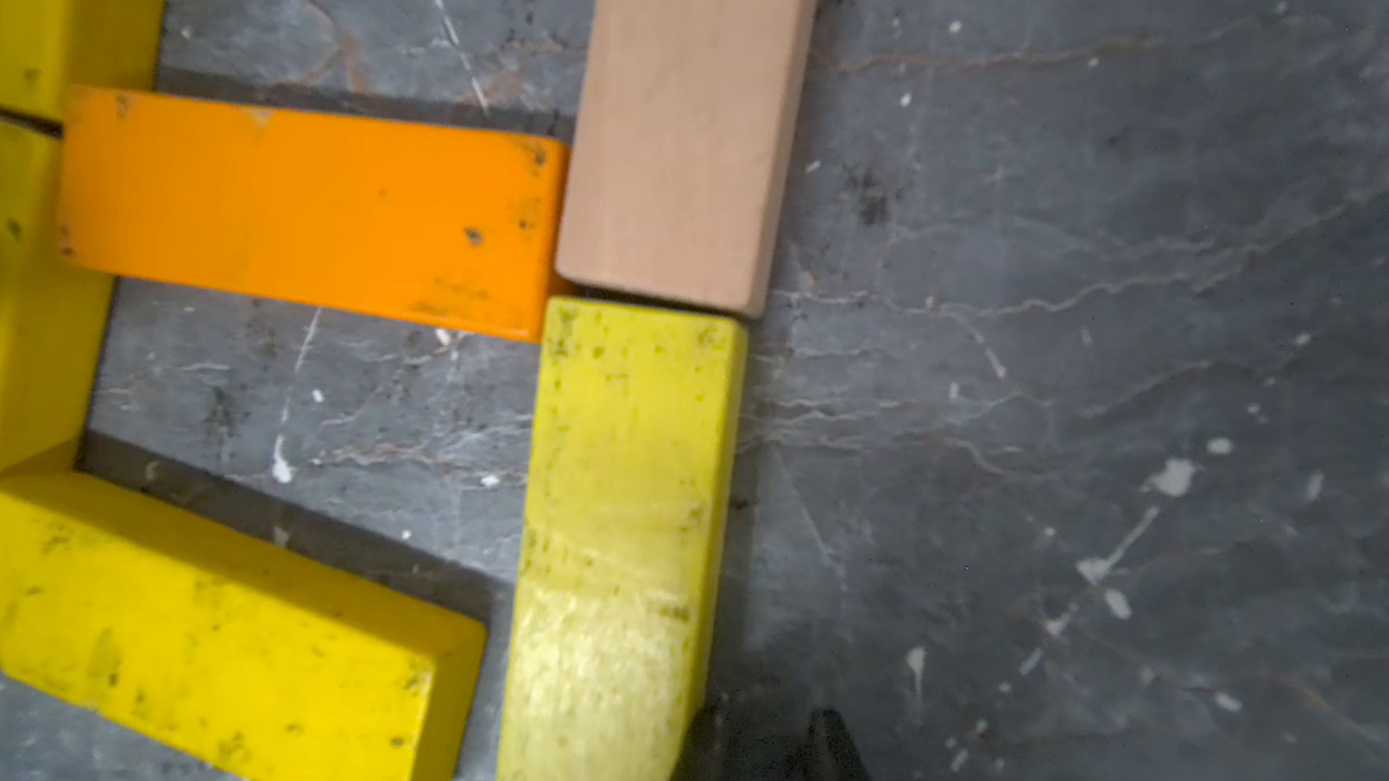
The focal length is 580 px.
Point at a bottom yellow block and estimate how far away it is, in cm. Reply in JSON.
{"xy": [640, 370], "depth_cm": 8.4}
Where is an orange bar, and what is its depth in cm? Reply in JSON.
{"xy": [393, 219], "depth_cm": 8.9}
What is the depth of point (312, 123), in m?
0.091
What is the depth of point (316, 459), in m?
0.107
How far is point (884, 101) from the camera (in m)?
0.093
